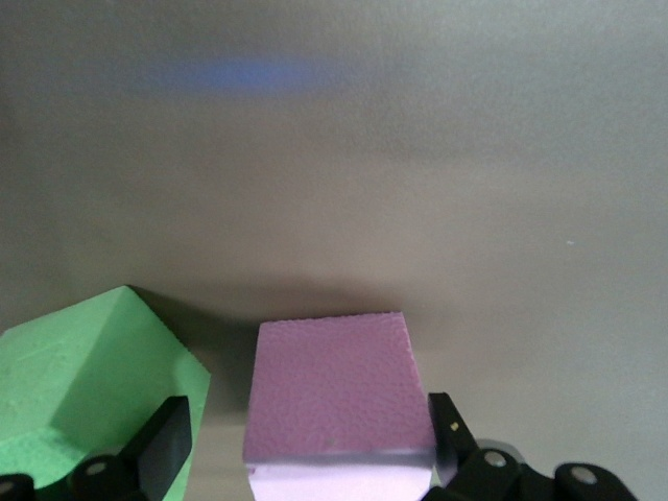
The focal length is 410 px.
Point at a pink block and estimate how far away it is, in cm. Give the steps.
Pixel: (337, 388)
Endpoints: (252, 392), (418, 379)
Apparent span = √((418 − 252)² + (392 − 379)²) = 167 px
True span ≈ 5.7 cm
Depth = focal length × true span ÷ apparent span = 410 × 5.7 ÷ 167 = 14.0 cm
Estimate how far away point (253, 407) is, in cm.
13.1
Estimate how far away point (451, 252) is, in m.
0.151
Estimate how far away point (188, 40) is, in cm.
10.7
